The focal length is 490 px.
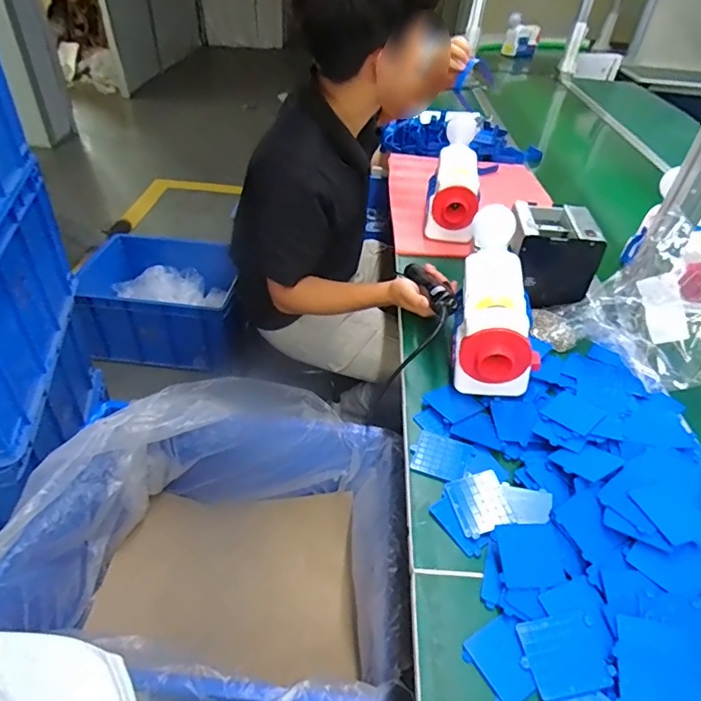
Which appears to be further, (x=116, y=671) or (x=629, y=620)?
(x=629, y=620)

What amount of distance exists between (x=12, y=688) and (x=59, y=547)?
0.508 metres

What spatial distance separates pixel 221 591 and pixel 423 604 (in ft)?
1.734

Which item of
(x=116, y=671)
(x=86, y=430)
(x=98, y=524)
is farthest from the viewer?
(x=98, y=524)

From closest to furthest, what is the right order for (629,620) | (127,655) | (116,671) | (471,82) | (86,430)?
1. (116,671)
2. (629,620)
3. (127,655)
4. (86,430)
5. (471,82)

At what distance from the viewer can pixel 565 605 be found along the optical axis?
0.465m

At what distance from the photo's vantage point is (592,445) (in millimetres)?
586

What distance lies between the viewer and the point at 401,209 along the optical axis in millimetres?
1089

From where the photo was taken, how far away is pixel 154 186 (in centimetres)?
240.6

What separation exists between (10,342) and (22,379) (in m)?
0.068

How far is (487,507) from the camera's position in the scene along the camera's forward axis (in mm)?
544

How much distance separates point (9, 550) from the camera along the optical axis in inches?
24.95

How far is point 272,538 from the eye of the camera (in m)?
0.908

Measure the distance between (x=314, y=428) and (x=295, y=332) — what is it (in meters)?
0.295

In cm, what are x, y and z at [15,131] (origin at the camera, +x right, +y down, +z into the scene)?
(-52.1, -34.0, 76.3)

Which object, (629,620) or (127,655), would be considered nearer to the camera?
(629,620)

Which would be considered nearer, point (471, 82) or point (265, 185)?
point (265, 185)

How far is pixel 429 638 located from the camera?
0.458 metres

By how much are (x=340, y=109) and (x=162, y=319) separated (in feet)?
3.288

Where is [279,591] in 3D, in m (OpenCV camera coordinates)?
(-0.126, 0.429, 0.875)

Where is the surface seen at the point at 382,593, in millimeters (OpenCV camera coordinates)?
(42, 326, 659)

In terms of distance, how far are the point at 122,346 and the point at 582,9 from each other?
2095mm

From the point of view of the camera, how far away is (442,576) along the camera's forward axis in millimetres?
499
